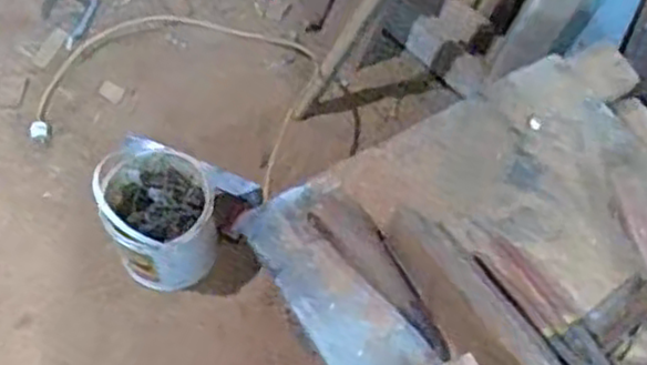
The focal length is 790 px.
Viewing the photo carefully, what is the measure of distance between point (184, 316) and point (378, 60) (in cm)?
66.7

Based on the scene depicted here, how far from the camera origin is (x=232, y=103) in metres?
1.639

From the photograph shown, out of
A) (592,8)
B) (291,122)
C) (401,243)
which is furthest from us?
(291,122)

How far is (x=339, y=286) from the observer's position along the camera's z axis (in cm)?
90.7

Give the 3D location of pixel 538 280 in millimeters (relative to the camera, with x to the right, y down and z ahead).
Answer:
(248, 112, 916)

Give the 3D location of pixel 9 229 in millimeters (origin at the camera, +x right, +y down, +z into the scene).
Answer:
(-588, 87, 1482)

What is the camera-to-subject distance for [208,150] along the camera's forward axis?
63.64 inches

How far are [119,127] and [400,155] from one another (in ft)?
2.664

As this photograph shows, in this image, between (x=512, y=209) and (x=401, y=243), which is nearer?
(x=401, y=243)

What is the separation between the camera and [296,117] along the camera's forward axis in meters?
1.587

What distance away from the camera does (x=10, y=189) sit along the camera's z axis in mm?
1516

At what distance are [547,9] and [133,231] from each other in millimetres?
809

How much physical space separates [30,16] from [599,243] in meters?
1.317

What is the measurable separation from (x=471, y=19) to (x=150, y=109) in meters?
0.688

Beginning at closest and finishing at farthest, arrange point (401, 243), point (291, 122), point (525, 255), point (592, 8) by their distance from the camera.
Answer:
point (401, 243)
point (525, 255)
point (592, 8)
point (291, 122)

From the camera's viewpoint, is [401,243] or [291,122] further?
[291,122]

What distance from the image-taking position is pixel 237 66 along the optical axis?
65.84 inches

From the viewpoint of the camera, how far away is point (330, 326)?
0.899 meters

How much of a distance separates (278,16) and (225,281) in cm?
63.1

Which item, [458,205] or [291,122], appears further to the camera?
[291,122]

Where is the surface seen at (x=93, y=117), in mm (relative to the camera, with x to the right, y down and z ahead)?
(-472, -134, 1624)

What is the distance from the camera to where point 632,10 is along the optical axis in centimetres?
134.4

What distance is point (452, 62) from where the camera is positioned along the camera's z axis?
1.645 meters
